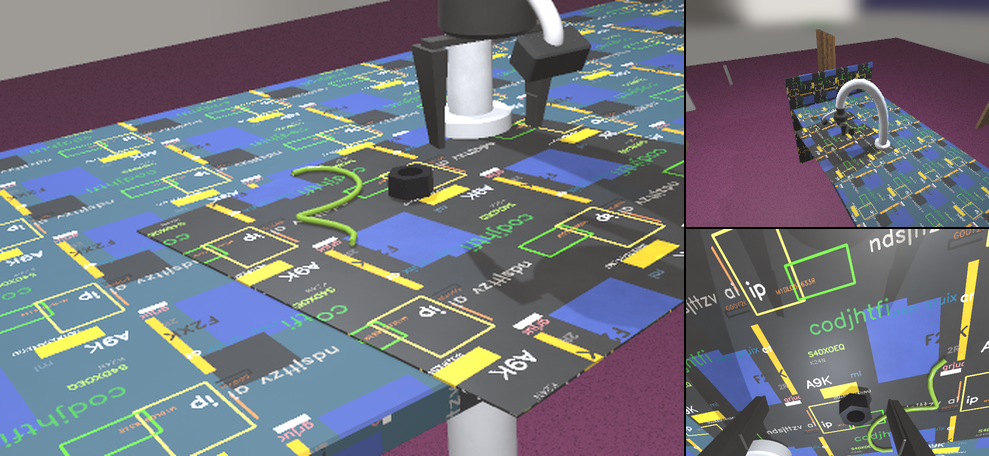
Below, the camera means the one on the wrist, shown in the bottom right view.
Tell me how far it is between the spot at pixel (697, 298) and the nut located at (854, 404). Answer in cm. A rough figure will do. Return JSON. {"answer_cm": 20}
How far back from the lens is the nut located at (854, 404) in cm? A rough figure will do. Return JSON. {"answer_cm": 18}
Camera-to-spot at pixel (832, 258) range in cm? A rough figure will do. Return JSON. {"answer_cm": 12}
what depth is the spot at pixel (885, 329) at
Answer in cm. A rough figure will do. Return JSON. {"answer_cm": 15}
